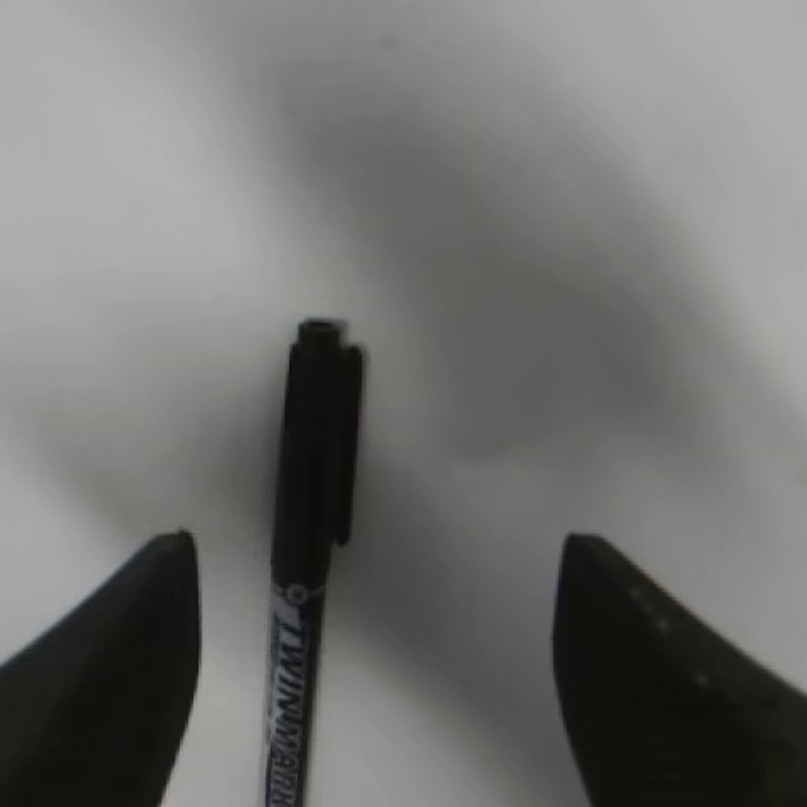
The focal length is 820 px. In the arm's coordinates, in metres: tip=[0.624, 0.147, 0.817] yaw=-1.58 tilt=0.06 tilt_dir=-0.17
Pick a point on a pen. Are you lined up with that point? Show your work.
Pen: pixel (327, 369)
Spot straight below the gripper: (372, 495)
Error right in the picture ≈ -0.008 m
Error up in the picture ≈ 0.028 m
Picture right, in the arm's axes = (cos(yaw), sin(yaw)) = (cos(-1.58), sin(-1.58)) = (-0.009, -1.000)
Picture up, in the arm's axes = (-sin(yaw), cos(yaw)) = (1.000, -0.009)
Move = error right * picture right + error up * picture up = -0.008 * (-0.009, -1.000) + 0.028 * (1.000, -0.009) = (0.028, 0.008) m
New position = tip + move = (0.624, 0.147) + (0.028, 0.008) = (0.652, 0.155) m
Length of the move = sqrt(0.028^2 + 0.008^2) = 0.029 m
Lined up (within 0.02 m)? 0.029 >= 0.02, so no
